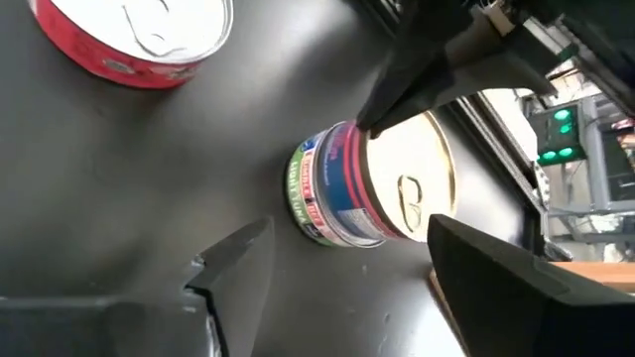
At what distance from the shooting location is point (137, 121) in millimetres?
167

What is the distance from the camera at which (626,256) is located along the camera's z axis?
2821 millimetres

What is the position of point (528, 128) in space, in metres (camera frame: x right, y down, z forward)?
(0.366, -0.086, 0.551)

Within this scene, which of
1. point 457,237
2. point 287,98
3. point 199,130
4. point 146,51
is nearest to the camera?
point 457,237

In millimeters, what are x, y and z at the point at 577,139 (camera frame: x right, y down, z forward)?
(2065, -308, 2514)

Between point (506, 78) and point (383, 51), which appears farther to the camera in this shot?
point (383, 51)

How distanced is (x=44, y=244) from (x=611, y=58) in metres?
0.233

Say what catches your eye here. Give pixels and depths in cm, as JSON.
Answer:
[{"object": "red-sided tin", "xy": [139, 35], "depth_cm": 14.2}]

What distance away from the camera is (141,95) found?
0.559ft

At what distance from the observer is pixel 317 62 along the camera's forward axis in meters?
0.263

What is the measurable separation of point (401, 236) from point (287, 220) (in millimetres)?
78

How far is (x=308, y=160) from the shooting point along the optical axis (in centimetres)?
19.8

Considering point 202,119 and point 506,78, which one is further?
point 202,119

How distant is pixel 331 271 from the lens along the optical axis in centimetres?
23.1

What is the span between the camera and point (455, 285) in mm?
88

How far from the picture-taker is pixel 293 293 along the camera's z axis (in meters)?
0.207

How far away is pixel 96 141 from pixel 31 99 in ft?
0.096

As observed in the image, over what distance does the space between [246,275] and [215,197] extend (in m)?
0.115
